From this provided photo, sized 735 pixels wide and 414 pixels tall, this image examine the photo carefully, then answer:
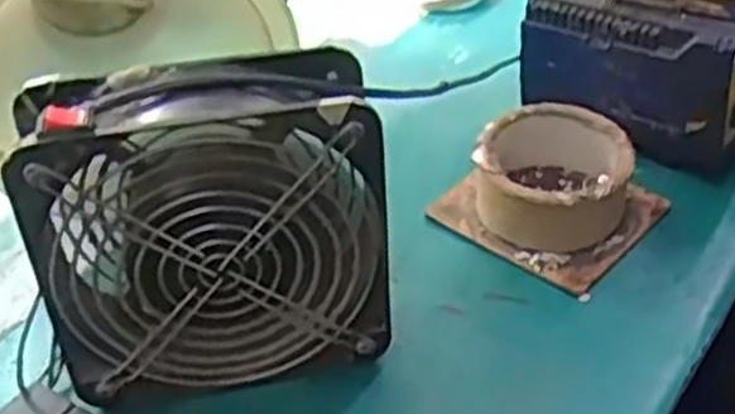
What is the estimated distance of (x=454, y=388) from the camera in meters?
0.471

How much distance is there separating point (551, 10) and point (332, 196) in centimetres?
24.9

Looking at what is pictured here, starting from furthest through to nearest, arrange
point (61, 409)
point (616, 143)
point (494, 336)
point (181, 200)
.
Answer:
1. point (616, 143)
2. point (494, 336)
3. point (61, 409)
4. point (181, 200)

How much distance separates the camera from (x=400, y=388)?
47.1 cm

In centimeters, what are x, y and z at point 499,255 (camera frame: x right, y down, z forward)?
(7.4, 2.7, 54.0)

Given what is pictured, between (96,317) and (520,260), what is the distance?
229mm

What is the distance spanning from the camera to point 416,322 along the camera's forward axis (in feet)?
1.640

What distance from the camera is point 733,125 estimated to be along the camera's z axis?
57.6 centimetres

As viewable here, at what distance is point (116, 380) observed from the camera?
0.455 m

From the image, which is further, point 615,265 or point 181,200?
point 615,265

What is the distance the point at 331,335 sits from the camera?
461 millimetres

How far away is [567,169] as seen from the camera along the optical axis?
0.586 m

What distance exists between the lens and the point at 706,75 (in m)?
0.542

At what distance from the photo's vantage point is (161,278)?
0.425 metres

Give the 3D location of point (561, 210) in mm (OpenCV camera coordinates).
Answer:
(103, 2, 510)

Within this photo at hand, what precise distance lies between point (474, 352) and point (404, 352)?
35 millimetres

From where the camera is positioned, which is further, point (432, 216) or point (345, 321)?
point (432, 216)

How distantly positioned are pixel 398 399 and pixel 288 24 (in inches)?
8.00

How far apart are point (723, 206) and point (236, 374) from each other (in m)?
0.308

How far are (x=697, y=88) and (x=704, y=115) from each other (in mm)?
17

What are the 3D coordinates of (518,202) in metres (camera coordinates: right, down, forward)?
(0.081, -0.002, 0.518)

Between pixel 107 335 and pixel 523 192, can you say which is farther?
pixel 523 192

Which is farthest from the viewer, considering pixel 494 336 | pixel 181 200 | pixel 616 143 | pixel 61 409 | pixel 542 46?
pixel 542 46
